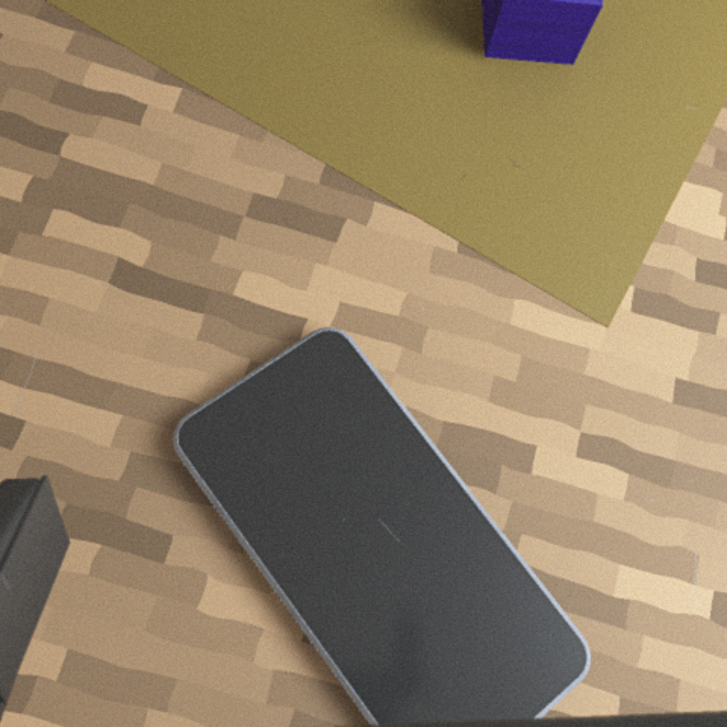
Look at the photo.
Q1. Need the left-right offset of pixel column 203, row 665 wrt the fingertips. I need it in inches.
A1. left by 2.6 inches

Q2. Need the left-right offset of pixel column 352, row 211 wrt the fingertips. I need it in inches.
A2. left by 0.7 inches

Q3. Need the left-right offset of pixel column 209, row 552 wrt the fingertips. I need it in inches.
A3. left by 2.6 inches

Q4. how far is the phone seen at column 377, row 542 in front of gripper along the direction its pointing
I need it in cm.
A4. 12.1 centimetres

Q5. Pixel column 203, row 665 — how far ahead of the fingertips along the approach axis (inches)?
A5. 3.6 inches

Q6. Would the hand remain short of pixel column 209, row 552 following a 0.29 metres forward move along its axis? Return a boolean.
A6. false

